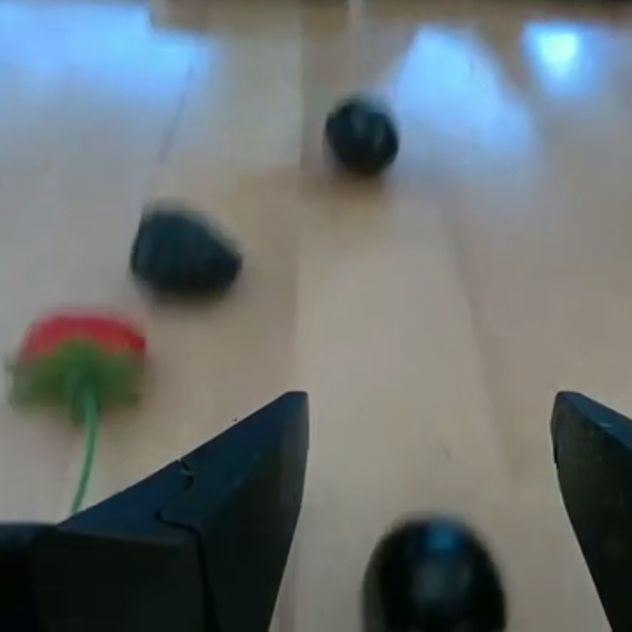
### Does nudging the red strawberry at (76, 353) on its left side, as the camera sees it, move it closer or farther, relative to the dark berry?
Closer

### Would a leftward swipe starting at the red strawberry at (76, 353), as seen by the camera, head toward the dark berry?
No

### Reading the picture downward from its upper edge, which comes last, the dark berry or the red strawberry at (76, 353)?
The dark berry

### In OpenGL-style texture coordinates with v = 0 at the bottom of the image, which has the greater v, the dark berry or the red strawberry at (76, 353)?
The red strawberry

